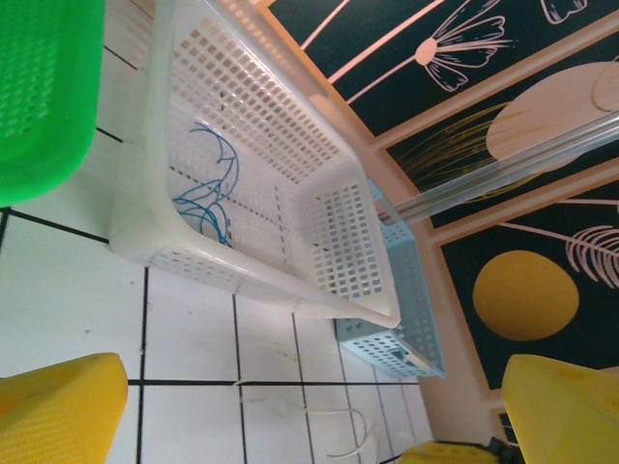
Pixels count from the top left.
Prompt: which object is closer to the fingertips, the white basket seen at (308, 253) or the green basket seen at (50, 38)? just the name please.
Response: the green basket

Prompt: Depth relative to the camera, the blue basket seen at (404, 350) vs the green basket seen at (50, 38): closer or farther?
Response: farther

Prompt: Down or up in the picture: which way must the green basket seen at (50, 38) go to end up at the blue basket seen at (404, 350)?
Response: down

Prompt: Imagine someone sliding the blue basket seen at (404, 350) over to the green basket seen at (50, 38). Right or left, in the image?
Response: left

